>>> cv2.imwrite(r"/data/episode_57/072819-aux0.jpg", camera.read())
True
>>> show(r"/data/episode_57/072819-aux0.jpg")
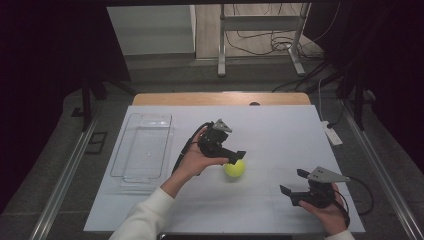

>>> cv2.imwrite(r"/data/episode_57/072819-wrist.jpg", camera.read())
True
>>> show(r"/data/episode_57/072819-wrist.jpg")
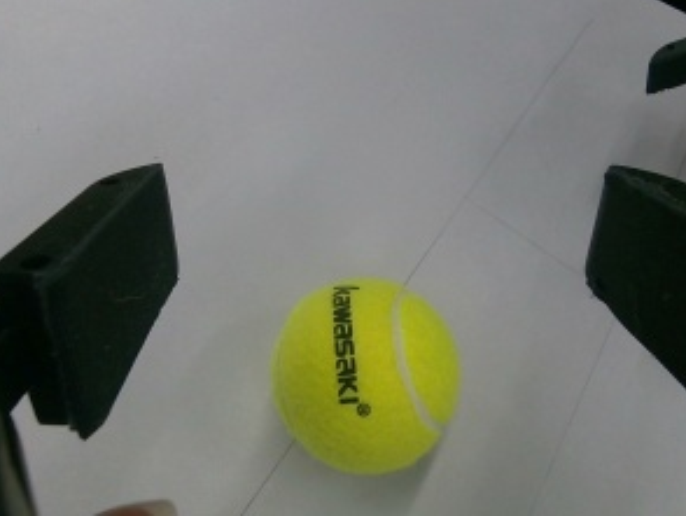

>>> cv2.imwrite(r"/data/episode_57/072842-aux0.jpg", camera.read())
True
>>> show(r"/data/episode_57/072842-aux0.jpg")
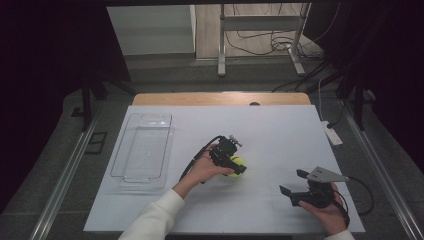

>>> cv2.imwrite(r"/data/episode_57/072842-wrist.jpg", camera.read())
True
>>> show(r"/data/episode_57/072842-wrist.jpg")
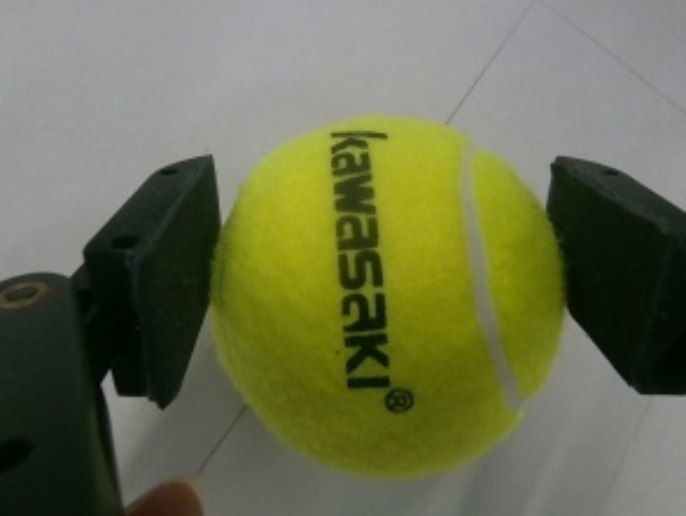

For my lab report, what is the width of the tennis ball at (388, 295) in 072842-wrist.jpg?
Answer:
It measures about 53 millimeters.
